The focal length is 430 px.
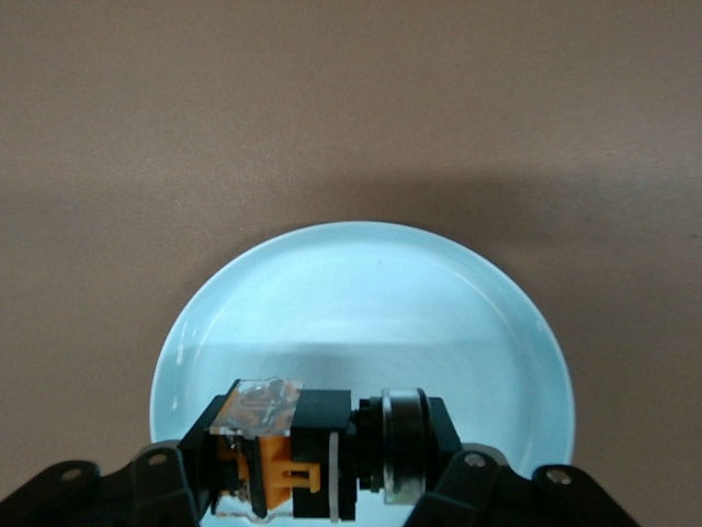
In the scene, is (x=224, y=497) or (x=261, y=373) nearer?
(x=224, y=497)

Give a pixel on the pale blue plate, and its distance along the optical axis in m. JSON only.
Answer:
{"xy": [374, 296], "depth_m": 0.188}

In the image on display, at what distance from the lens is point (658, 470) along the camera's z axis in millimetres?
207

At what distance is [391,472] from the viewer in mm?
123

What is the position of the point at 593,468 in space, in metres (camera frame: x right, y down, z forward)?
(0.118, 0.099, 0.208)

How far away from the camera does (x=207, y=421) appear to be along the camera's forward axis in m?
0.135

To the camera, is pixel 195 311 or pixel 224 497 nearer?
pixel 224 497

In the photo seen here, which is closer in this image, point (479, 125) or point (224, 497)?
point (224, 497)

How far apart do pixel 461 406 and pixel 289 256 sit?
105 mm

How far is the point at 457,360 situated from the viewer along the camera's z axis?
192 mm

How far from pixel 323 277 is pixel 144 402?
0.110 m

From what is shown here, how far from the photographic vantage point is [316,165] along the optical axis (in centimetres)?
18.6

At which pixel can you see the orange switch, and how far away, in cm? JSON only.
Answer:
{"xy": [287, 453], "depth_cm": 12.2}

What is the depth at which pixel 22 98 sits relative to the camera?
0.602 ft

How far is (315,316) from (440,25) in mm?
134

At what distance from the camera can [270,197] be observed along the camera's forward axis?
0.189 metres

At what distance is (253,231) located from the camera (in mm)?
191

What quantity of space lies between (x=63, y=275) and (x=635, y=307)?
0.872 ft

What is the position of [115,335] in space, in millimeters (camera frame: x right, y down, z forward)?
(-114, 32, 201)
